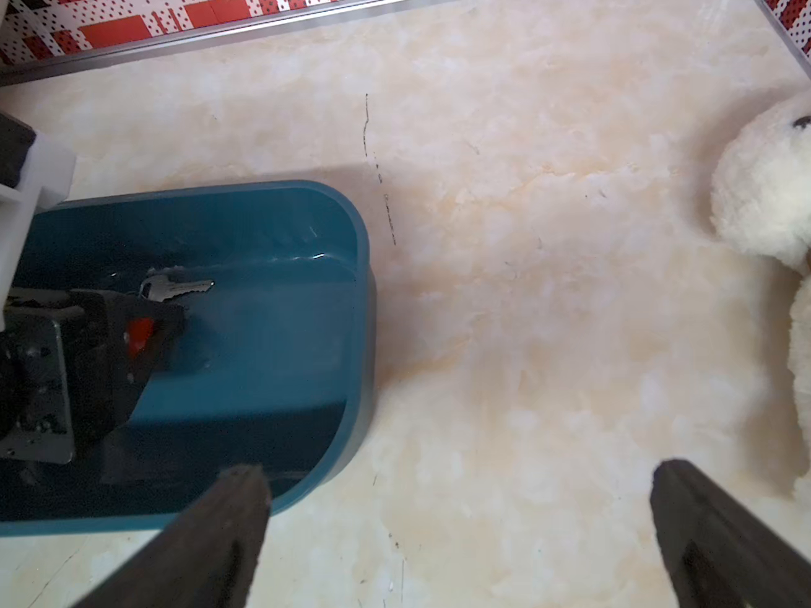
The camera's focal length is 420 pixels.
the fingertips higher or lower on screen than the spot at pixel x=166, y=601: Higher.
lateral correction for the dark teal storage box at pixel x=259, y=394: Left.
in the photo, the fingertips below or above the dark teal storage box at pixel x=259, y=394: Below.
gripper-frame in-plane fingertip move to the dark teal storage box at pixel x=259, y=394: 12.5 centimetres left and 9.9 centimetres down.
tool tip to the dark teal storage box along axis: 13.5 centimetres.
